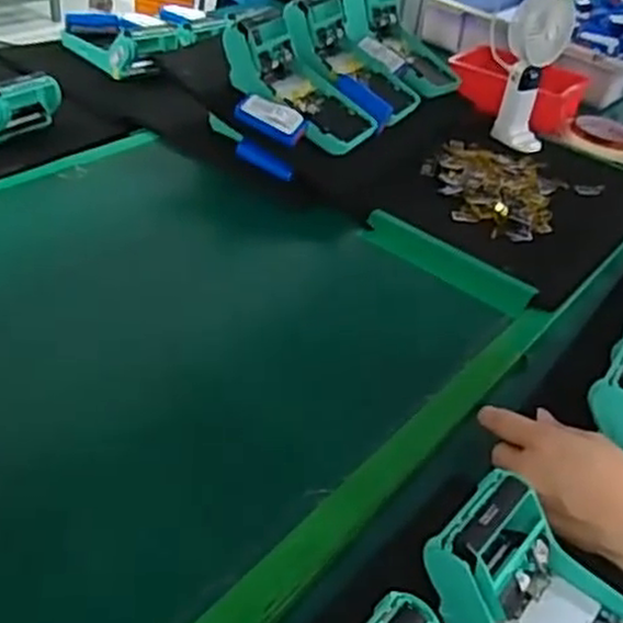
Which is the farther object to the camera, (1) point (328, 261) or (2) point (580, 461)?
(1) point (328, 261)

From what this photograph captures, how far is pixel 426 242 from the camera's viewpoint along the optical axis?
28.24 inches

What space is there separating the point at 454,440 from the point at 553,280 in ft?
0.769

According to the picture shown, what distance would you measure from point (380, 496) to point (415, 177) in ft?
1.436

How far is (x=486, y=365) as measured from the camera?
0.596 m

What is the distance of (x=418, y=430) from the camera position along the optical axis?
0.530 metres

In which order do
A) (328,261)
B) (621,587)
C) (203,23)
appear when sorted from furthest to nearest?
(203,23) → (328,261) → (621,587)

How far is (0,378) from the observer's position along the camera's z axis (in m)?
0.519

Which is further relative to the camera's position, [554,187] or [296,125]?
[554,187]

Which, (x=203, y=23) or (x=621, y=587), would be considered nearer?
(x=621, y=587)

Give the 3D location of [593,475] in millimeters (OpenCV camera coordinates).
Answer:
(175, 101, 467)

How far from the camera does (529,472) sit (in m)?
0.475

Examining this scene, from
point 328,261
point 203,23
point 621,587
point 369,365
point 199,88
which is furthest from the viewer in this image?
point 203,23

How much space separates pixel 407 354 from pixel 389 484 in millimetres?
190

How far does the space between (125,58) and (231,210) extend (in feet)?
1.058

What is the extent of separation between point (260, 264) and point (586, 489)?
0.355 m

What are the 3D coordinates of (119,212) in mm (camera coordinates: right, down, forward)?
(-183, -94, 727)

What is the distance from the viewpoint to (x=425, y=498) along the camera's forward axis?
498 millimetres

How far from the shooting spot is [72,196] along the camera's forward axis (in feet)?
2.387

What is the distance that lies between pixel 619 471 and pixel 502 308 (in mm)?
231

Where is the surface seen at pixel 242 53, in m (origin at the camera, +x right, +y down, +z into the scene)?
(-0.070, -0.266, 0.782)

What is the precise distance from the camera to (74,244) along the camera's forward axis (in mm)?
665

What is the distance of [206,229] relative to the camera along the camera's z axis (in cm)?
73.4
